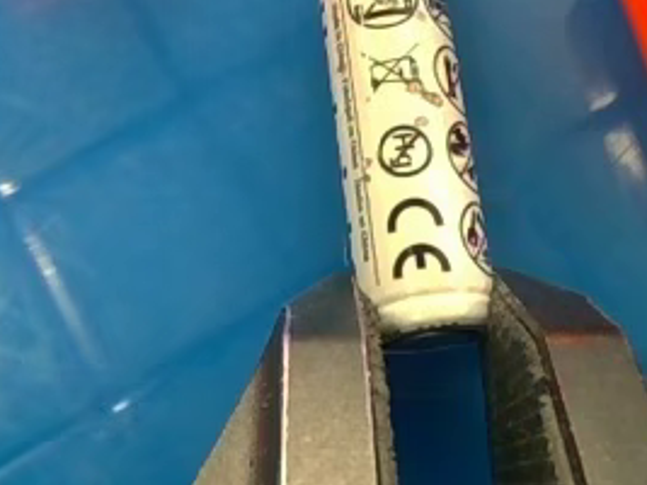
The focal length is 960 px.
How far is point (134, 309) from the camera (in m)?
0.115
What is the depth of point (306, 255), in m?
0.115
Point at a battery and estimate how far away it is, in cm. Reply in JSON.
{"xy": [403, 137], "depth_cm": 9.9}
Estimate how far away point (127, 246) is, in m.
0.117
